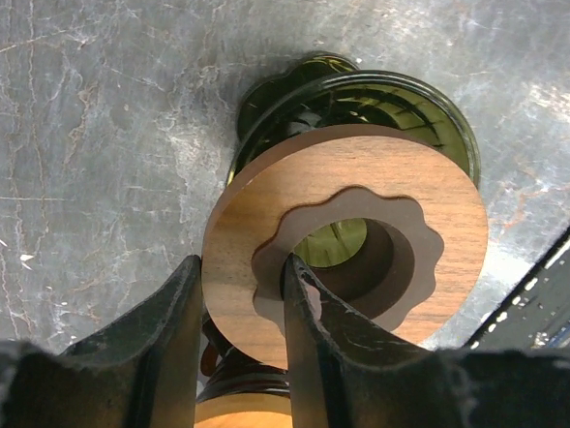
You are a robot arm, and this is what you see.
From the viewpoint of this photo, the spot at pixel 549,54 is 244 mm away.
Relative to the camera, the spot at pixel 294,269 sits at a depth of 123 mm.
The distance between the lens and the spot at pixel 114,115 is 223 mm.
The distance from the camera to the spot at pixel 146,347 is 69 mm.
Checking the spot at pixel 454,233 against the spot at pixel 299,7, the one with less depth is the spot at pixel 454,233.
